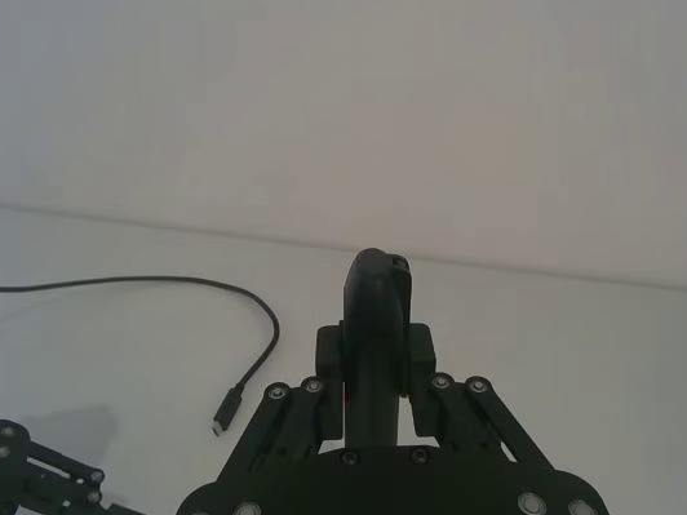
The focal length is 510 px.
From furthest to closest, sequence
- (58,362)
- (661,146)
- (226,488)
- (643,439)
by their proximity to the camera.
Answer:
1. (661,146)
2. (58,362)
3. (643,439)
4. (226,488)

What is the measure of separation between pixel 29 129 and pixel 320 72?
1.282 ft

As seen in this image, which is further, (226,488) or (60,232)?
(60,232)

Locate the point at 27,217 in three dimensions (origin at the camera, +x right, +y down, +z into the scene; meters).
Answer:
(-0.403, -0.051, 0.651)

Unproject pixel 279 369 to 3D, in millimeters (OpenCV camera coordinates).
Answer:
(-50, 88, 403)

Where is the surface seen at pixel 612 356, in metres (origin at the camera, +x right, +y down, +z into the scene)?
(0.228, 0.084, 0.424)

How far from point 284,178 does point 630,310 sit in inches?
15.10

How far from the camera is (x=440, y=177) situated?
0.53 m

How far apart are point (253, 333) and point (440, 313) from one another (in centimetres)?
17.0

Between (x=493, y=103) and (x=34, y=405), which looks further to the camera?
(x=493, y=103)

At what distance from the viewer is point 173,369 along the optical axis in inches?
15.93

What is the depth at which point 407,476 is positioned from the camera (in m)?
0.11

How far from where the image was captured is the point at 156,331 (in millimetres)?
447

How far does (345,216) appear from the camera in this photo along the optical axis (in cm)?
58.3

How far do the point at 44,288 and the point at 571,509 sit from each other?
1.751 ft

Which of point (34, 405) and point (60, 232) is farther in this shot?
point (60, 232)

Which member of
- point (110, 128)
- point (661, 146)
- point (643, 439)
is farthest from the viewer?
point (110, 128)

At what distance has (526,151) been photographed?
0.50 m

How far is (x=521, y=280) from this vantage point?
52.2 cm

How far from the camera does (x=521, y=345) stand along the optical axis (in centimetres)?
43.4

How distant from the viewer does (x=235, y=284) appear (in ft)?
1.67

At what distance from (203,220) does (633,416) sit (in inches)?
19.66

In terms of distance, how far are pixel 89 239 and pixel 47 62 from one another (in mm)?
208
